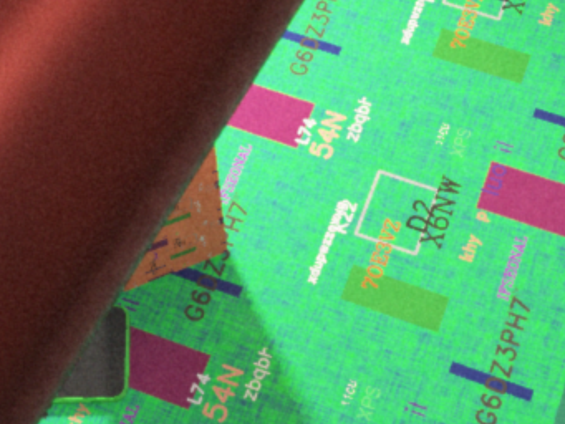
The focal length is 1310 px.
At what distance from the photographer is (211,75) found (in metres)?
0.305

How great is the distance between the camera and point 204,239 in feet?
3.145

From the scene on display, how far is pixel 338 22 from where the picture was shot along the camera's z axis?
1.081 meters

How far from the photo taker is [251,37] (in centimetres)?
32.0

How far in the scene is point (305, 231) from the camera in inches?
39.50

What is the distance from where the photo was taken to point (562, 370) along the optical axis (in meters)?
0.957
